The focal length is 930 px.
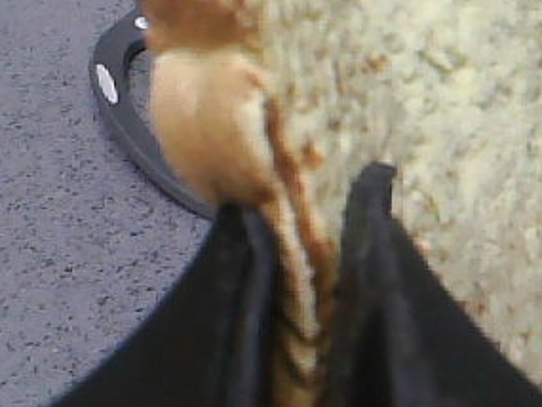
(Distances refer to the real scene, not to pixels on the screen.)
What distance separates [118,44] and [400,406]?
0.452 metres

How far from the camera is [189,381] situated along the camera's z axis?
0.265ft

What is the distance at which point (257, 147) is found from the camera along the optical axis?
0.112 meters

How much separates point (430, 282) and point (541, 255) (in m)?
0.073

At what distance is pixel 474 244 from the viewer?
0.150 m

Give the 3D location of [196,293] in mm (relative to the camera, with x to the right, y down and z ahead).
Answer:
(-8, 9, 98)

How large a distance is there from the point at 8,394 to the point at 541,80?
0.858ft

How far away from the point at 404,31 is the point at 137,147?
1.021ft

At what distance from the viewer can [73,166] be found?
459 mm

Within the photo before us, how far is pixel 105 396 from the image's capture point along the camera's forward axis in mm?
79

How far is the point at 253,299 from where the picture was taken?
10.0cm

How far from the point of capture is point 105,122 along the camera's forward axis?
48.2 cm

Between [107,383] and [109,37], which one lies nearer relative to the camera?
[107,383]

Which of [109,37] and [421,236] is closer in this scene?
[421,236]

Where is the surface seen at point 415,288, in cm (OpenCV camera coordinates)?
(1.5, 0.9, 9.8)

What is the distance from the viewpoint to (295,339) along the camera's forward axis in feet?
0.376

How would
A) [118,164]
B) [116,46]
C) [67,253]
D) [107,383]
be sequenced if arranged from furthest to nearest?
[116,46] > [118,164] > [67,253] > [107,383]

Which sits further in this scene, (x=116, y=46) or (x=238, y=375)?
(x=116, y=46)

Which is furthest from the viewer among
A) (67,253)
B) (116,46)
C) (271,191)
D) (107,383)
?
(116,46)

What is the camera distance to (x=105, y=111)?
45.8 cm

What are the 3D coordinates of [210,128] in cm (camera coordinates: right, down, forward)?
(-0.8, -0.9, 11.5)

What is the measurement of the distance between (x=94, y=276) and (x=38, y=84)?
5.89 inches
